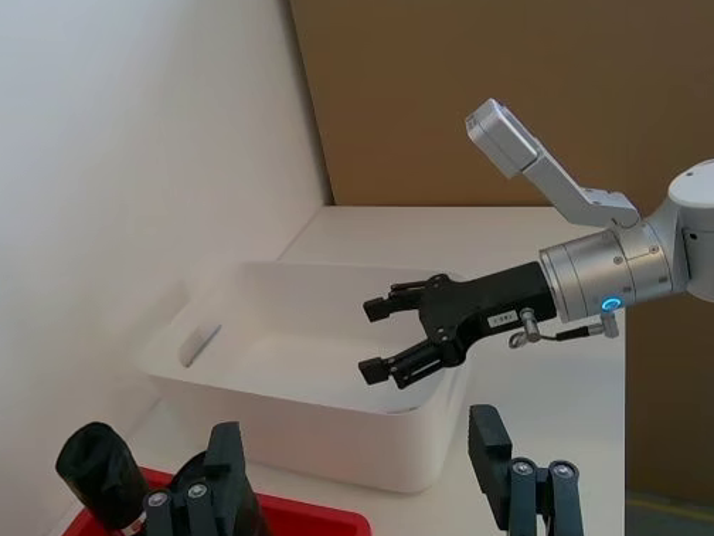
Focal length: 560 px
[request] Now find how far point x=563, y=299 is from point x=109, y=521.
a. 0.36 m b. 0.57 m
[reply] a
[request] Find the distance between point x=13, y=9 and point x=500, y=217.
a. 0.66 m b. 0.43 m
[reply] a
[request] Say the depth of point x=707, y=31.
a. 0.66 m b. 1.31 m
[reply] a
